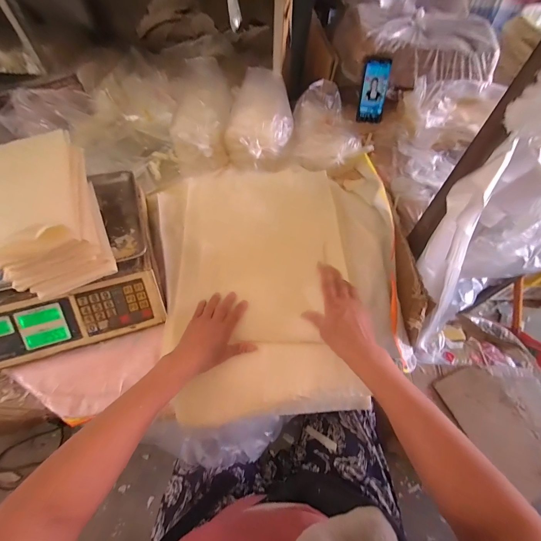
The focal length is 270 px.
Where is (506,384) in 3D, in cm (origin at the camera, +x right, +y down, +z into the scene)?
(76.9, 37.2, 86.5)

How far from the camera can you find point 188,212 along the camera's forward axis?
0.604 metres

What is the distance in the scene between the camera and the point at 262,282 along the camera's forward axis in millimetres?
535

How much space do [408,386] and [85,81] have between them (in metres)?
1.207

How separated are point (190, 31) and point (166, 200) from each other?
4.961 feet

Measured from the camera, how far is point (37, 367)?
17.42 inches

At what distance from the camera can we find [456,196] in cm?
37.1

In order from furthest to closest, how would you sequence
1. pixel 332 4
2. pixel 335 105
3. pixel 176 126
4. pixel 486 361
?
pixel 332 4 > pixel 486 361 > pixel 335 105 > pixel 176 126

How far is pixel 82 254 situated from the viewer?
1.292 ft

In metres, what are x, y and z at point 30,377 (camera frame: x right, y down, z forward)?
(-0.394, 0.175, 0.436)

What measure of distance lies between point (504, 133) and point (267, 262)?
1.330 feet

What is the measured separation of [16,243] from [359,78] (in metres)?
0.923

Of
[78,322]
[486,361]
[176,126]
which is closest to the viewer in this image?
[78,322]

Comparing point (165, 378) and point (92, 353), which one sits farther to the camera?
point (92, 353)

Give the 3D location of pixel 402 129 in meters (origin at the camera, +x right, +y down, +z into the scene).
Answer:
(0.362, -0.389, 0.731)

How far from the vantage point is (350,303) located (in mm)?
398

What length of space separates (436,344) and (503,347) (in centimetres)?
26.5

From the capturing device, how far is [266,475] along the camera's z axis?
491 mm

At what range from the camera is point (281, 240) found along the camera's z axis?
22.61 inches

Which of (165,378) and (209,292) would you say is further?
(209,292)

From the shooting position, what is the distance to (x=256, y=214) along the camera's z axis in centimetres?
60.5

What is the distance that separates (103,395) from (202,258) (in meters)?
0.289

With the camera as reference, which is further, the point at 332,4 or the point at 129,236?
the point at 332,4
